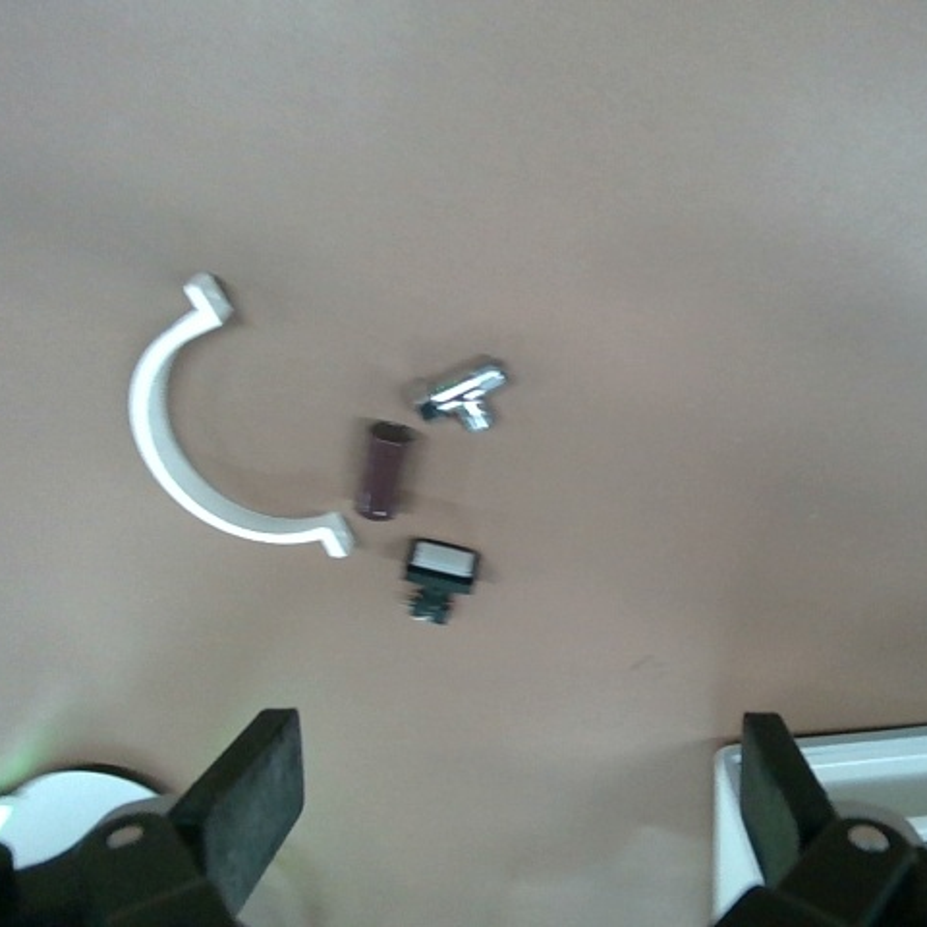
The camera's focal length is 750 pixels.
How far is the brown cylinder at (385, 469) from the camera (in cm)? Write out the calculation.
True size ~ 6.6 cm
Endpoints: (378, 519), (393, 422)
Size in the image = sqrt((393 - 378)**2 + (519 - 422)**2) = 98 px
Depth = focal length * true size / size in the image = 750 * 6.6 / 98 = 50.5 cm
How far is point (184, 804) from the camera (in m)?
0.115
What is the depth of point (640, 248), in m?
0.452
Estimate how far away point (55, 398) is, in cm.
48.5
